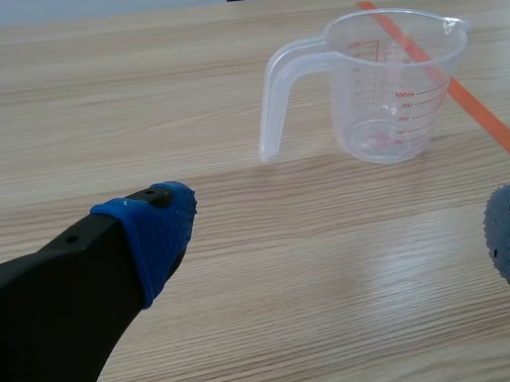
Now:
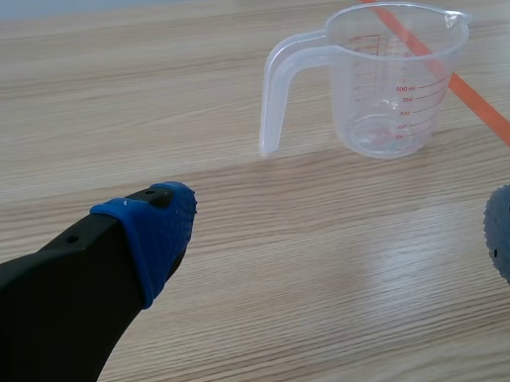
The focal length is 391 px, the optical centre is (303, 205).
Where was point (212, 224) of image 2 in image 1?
[212, 228]
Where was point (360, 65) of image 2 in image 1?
[360, 71]
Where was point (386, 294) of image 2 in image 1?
[386, 298]
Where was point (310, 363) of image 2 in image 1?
[310, 368]
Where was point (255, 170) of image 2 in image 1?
[254, 175]
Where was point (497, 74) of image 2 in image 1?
[496, 80]
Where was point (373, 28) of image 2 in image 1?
[372, 34]
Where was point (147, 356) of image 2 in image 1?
[147, 361]
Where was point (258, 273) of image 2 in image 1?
[258, 278]
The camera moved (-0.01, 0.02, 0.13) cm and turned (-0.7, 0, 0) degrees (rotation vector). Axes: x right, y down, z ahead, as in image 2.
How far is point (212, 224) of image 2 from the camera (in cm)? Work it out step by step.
Match in image 1: (212, 228)
Lens distortion: small
With the camera's turn undone = (212, 228) rotated by (0.7, 0, 0) degrees = (212, 223)
Shift in y = 223 - 224 = -1 px, too small to triangulate
Depth by eye ~ 25.5 cm
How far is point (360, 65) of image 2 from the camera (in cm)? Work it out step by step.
Match in image 1: (360, 71)
Lens distortion: small
With the camera's turn undone = (360, 71) rotated by (0.7, 0, 0) degrees = (360, 66)
Shift in y = 66 - 65 = 1 px, too small to triangulate
Depth by eye ~ 23.0 cm
